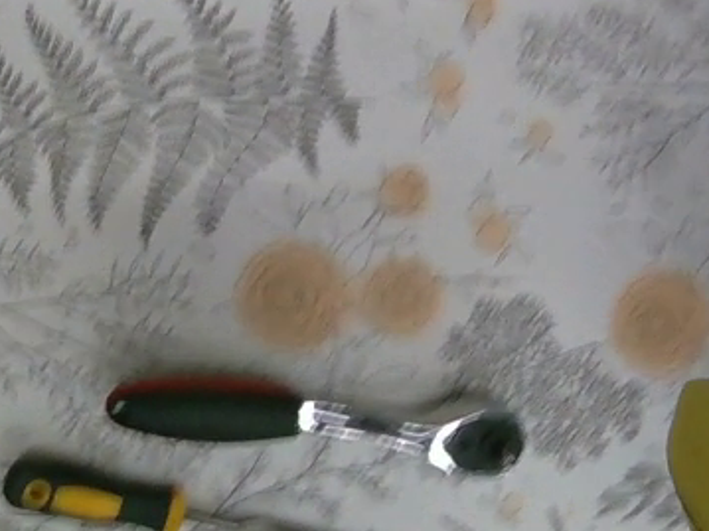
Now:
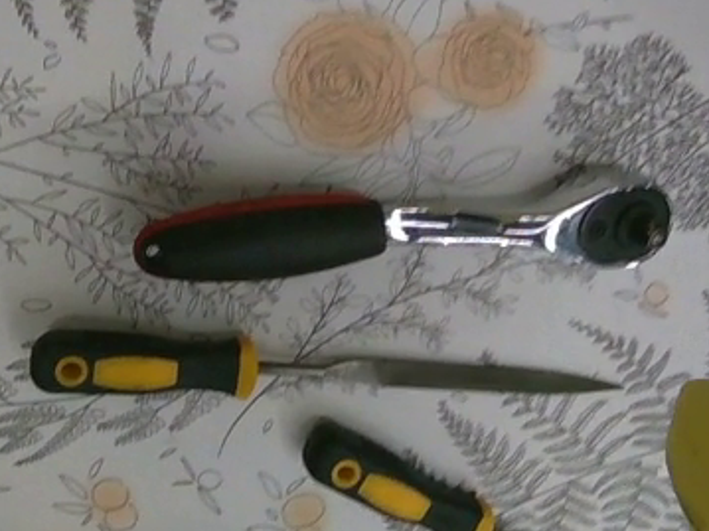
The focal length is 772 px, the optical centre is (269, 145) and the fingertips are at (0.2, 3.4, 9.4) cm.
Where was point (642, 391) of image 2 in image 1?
out of view
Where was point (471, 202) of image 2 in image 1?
[373, 404]
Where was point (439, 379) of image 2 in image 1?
out of view
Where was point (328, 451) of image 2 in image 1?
out of view
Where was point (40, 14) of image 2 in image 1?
[71, 206]
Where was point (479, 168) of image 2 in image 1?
[384, 378]
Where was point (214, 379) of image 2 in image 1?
[147, 518]
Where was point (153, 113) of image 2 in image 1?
[140, 294]
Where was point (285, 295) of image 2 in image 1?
[216, 456]
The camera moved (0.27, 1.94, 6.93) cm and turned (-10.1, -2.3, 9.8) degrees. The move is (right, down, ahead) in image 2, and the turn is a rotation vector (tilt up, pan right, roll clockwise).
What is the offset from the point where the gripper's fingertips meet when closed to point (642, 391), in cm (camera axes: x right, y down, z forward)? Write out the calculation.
In image 1: out of view, so can't triangulate
Depth ~ 23.7 cm
Right of the camera ~ 11.6 cm
Down from the camera ~ 7.7 cm
Offset = (right, down, depth) - fingertips = (11.6, 7.7, 23.7) - (0.2, 3.4, 9.4) = (11.4, 4.3, 14.3) cm
Between the fingers? no
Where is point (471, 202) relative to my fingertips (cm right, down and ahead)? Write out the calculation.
In image 1: (373, 404)
Lens distortion: small
Without the rotation = (373, 404) rotated by (10.1, 2.3, -9.8) degrees = (430, 239)
Shift in x = 430 - 471 = -41 px
Pixels from centre = 430 - 269 = 161 px
Depth = (focal length * move right - pixels from centre * move ahead) / shift = (772 * 0.27 - 161 * 6.93) / (-41) = (208.44 - 1115.73) / (-41) = -907.29 / (-41) = 22.1 cm
Right of the camera = (x - centre x) * depth / focal length = (471 - 269) * 22.1 / 772 = 5.8 cm
Down from the camera = (y - centre y) * depth / focal length = (202 - 145) * 22.1 / 772 = 1.6 cm
Offset = (right, down, depth) - fingertips = (5.8, 1.6, 22.1) - (0.2, 3.4, 9.4) = (5.6, -1.8, 12.7) cm
Between the fingers? no
